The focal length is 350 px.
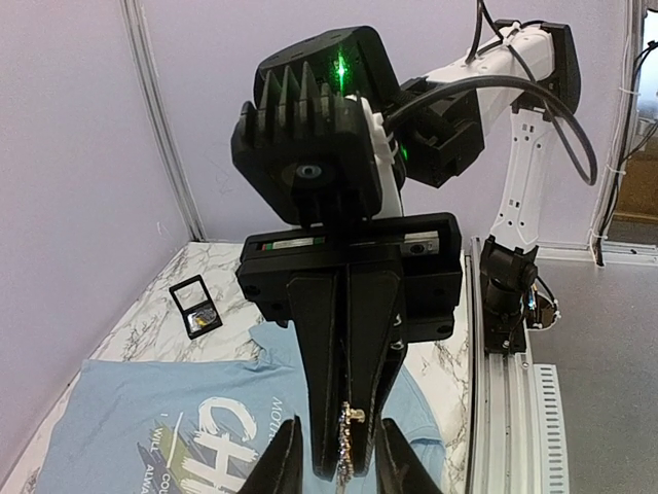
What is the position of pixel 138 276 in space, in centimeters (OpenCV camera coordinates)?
(-47.3, 5.4, 74.2)

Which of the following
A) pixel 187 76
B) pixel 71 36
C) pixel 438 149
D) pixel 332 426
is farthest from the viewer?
pixel 187 76

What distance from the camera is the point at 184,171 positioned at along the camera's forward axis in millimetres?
842

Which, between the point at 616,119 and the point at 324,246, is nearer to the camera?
the point at 324,246

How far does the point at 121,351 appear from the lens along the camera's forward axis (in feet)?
1.904

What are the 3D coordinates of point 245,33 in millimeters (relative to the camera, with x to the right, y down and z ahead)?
(-183, -448, 594)

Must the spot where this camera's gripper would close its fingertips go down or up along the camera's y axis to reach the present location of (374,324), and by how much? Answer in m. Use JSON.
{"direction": "up", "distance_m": 0.028}

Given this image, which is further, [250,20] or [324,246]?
[250,20]

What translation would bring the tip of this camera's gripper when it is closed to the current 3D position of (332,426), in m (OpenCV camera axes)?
(-0.002, 0.007, 0.018)

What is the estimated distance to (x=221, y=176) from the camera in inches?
32.26

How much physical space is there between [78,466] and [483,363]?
662 mm

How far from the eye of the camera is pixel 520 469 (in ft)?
1.077

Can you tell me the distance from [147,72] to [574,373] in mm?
1052

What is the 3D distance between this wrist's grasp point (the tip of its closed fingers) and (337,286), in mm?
58

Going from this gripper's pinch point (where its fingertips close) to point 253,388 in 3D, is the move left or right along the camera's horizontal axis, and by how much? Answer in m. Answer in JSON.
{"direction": "left", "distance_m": 0.125}

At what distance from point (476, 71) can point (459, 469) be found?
16.81 inches

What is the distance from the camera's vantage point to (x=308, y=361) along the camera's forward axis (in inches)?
4.79

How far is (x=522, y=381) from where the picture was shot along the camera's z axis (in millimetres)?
431

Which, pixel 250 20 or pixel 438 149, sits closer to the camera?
pixel 438 149

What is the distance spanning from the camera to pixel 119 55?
603 millimetres

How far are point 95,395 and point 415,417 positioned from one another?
551 millimetres

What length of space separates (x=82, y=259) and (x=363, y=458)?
2.363ft

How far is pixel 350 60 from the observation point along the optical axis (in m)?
0.159

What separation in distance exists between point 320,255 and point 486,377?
1.380ft

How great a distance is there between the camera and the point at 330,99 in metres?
0.081

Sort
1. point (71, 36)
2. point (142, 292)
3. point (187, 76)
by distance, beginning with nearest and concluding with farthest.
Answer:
point (71, 36) < point (187, 76) < point (142, 292)

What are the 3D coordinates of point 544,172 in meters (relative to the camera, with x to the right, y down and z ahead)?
(0.271, -0.105, 0.385)
